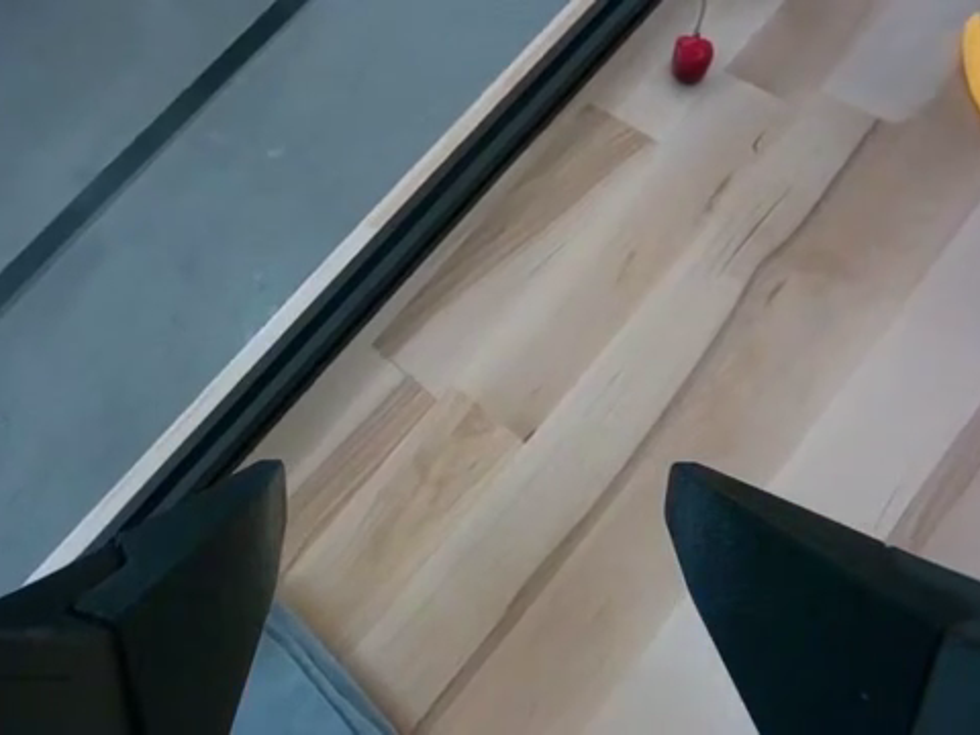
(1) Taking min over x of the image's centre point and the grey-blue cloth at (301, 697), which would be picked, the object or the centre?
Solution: The object.
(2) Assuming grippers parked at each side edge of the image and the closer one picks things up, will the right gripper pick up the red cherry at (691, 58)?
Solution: Yes.
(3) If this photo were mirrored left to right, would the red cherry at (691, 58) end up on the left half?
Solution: Yes.
